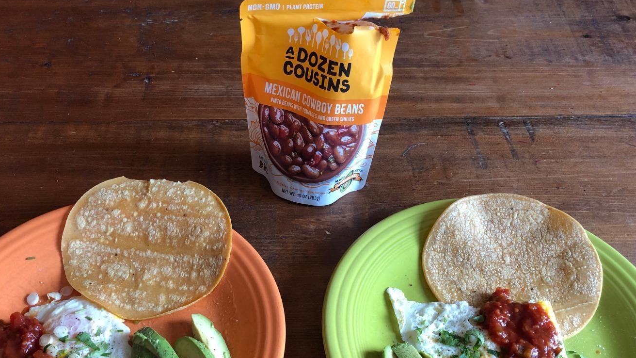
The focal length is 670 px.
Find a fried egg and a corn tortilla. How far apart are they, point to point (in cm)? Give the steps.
Fried egg: pixel (452, 322), depth ≈ 52.6 cm
Corn tortilla: pixel (514, 257), depth ≈ 55.9 cm
Gap in the image plane ≈ 8.0 cm
Depth gap = 55.9 - 52.6 = 3.3 cm
Total distance = sqrt(gap in the image plane^2 + depth gap^2) = sqrt(8.0^2 + 3.3^2) = 8.7 cm
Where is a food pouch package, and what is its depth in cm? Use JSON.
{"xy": [317, 89], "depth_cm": 52.1}
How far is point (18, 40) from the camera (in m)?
0.77
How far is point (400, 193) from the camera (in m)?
0.63
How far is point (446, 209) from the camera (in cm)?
56.9
